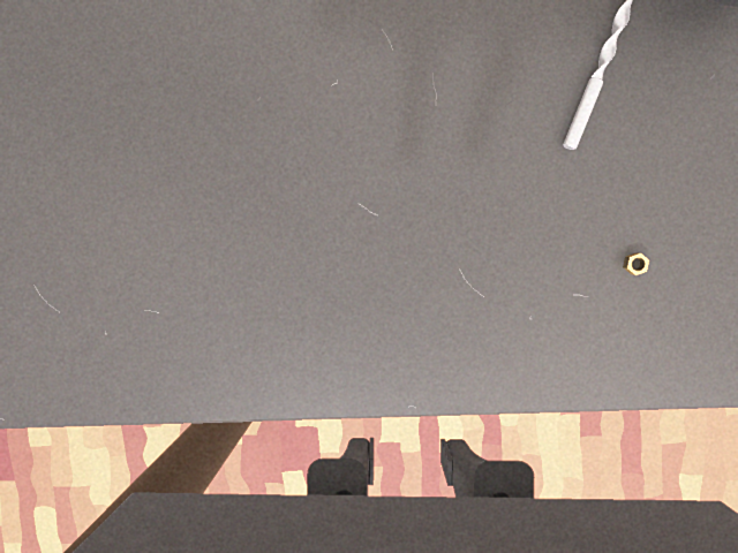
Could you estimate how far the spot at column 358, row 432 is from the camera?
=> About 1036 mm
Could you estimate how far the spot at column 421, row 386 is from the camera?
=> About 250 mm
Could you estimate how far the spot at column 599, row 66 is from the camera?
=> About 229 mm
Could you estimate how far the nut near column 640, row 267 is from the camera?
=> About 239 mm
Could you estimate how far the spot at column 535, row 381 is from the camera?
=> About 248 mm
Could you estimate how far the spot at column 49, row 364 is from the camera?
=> About 254 mm
